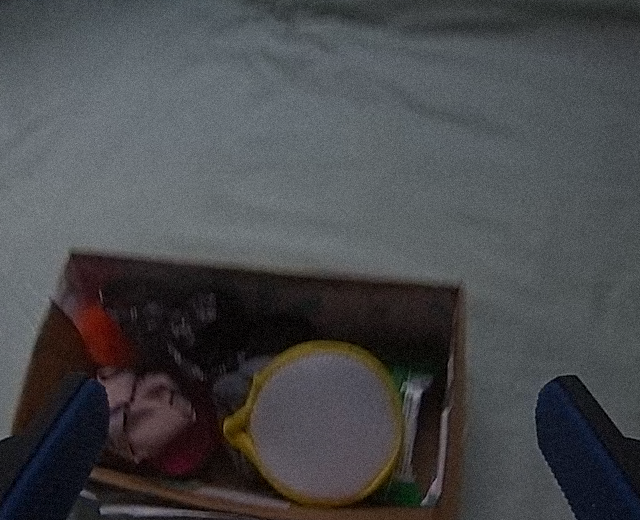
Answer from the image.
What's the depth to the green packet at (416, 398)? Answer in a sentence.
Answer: The camera is separated from the green packet at (416, 398) by 0.366 m.
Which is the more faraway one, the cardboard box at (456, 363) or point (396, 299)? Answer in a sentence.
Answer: When the cardboard box at (456, 363) and point (396, 299) are compared by camera distance, the farther is point (396, 299).
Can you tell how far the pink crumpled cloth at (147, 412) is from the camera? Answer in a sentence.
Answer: The depth at the pink crumpled cloth at (147, 412) is 0.363 m.
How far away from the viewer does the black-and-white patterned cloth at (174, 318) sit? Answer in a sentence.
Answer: Seen from the camera, the black-and-white patterned cloth at (174, 318) lies at a depth of 0.389 m.
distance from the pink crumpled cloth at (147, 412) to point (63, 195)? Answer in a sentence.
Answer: A string stretched from the pink crumpled cloth at (147, 412) to point (63, 195) would measure 0.321 m.
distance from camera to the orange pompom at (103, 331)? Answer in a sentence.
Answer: In camera coordinates, the orange pompom at (103, 331) has a depth of 0.401 m.
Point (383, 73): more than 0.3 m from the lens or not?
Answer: Yes
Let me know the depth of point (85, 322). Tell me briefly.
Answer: Along the camera's viewing axis, point (85, 322) is 0.407 m out.
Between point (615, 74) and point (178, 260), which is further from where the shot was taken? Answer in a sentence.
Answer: Out of point (178, 260) and point (615, 74), the one further from the camera is point (615, 74).
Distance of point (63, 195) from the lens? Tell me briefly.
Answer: The distance between the lens and point (63, 195) is 0.569 m.
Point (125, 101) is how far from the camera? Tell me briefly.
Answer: The camera is separated from point (125, 101) by 0.631 m.
